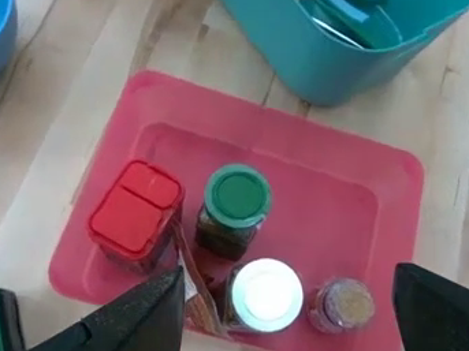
<question>If this photo were placed immediately to the right of another photo, would the red-lidded box @ (136, 213) be closer to the join than to this photo's outer edge?
(A) no
(B) yes</question>
<answer>(B) yes</answer>
<question>Would the claim 'the small spice jar @ (339, 305) sits to the left of the green-lidded jar @ (234, 212) from the camera's view' be a mistake?
(A) yes
(B) no</question>
<answer>(A) yes</answer>
<question>Which of the green-lidded jar @ (234, 212) or the small spice jar @ (339, 305) could be slid left, as the camera sees it, without getting any closer to the other?
(A) the small spice jar
(B) the green-lidded jar</question>
<answer>(B) the green-lidded jar</answer>
<question>Trimming the image upward from its lower edge, which of the green-lidded jar @ (234, 212) or the small spice jar @ (339, 305) is the last to be trimmed off?
(A) the green-lidded jar
(B) the small spice jar</question>
<answer>(A) the green-lidded jar</answer>
